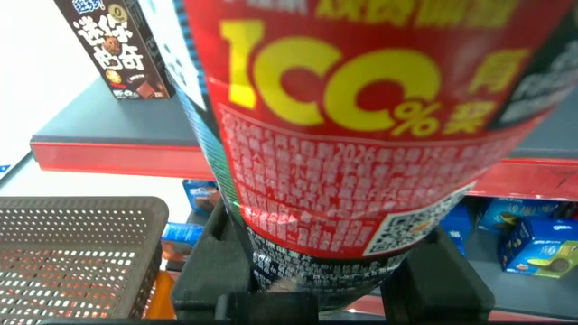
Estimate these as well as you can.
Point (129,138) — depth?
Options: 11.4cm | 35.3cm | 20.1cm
35.3cm
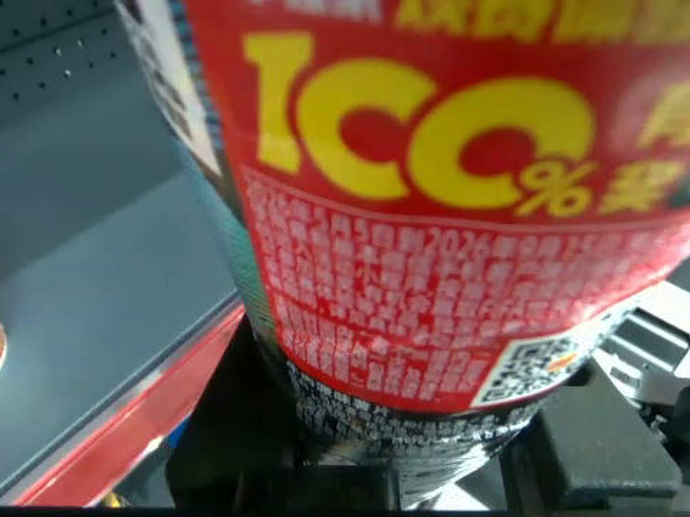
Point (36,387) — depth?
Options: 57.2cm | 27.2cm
27.2cm
